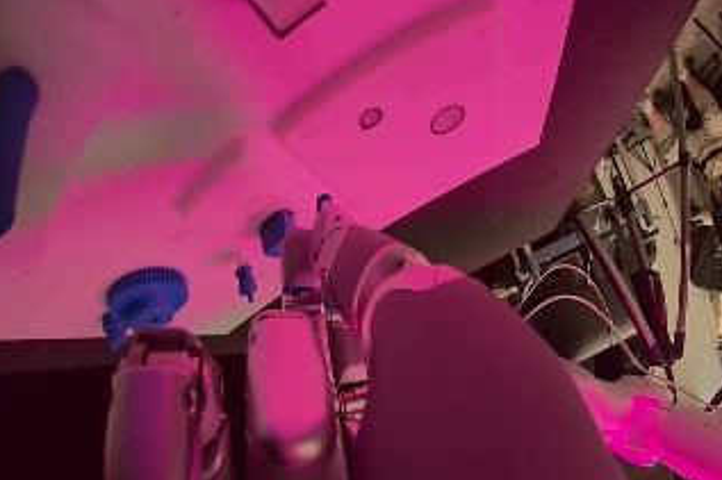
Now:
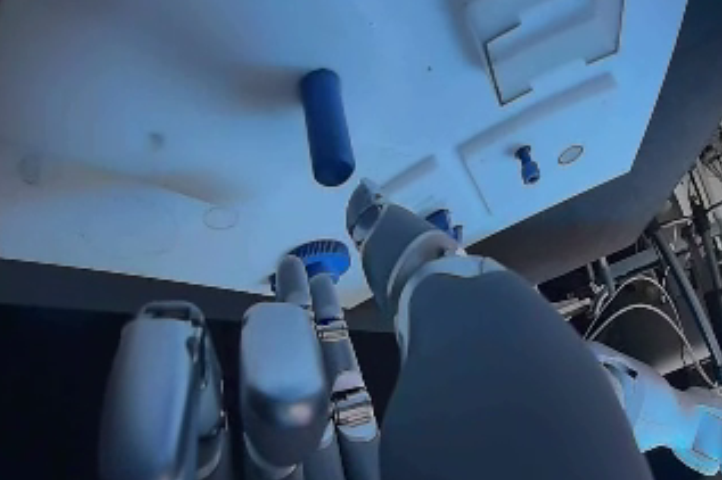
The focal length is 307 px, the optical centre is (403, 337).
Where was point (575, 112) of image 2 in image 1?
[437, 52]
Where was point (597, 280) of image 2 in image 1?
[523, 268]
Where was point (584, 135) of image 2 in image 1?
[459, 89]
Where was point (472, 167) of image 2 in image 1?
[296, 146]
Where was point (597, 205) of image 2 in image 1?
[504, 188]
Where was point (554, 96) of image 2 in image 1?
[399, 29]
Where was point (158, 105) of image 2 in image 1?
out of view
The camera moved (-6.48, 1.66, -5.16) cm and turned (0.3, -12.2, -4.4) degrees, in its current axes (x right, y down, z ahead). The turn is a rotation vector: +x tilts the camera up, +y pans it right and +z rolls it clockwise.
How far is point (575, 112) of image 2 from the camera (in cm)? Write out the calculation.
In image 1: (437, 52)
Lens distortion: too large to triangulate
Estimated depth ≈ 16.3 cm
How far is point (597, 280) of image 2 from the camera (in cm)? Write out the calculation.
In image 1: (523, 268)
Lens distortion: too large to triangulate
Estimated depth ≈ 122.1 cm
